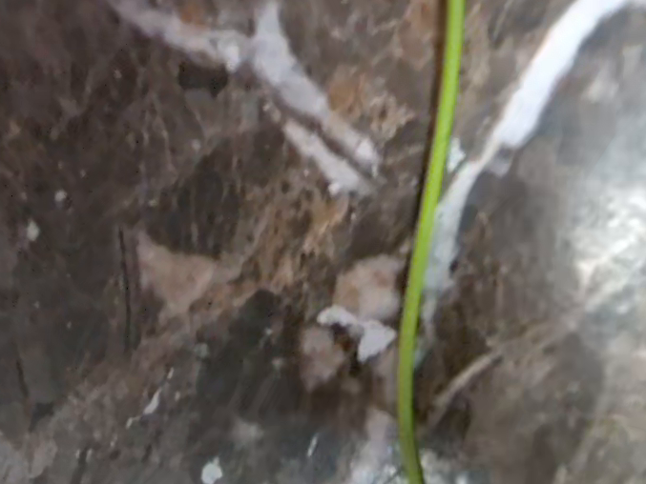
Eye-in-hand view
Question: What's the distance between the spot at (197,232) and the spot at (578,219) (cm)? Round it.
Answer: 6 cm.

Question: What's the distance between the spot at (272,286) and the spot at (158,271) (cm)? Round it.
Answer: 2 cm.

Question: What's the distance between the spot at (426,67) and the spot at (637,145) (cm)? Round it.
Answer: 4 cm.

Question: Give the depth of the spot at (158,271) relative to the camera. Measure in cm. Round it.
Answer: 12 cm.

